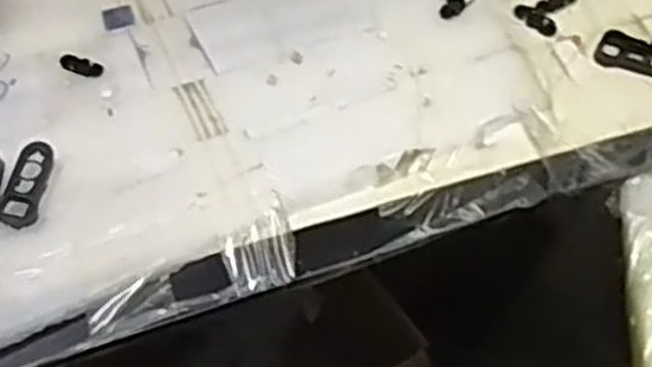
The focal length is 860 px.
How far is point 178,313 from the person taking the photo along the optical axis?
0.431m

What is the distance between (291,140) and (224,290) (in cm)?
10.0

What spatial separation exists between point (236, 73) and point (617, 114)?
8.65 inches

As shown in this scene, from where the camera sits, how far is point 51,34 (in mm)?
537

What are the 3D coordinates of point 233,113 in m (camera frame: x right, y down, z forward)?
(-0.054, -0.041, 0.500)

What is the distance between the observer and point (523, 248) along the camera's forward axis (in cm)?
117.3

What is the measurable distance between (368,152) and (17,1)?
0.865ft

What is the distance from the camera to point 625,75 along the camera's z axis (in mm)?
533

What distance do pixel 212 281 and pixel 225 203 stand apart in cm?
4.5

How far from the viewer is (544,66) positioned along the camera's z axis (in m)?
0.534

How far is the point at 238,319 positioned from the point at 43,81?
70.0 cm

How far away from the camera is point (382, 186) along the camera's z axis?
0.478 meters

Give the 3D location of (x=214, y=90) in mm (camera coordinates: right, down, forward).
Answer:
(-67, -55, 512)

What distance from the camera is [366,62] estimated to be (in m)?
0.528

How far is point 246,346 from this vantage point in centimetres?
116.9

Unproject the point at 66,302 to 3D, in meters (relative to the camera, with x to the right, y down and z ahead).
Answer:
(-0.132, 0.061, 0.423)

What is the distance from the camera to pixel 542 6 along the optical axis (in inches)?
22.31

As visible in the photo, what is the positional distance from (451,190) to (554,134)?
0.070m
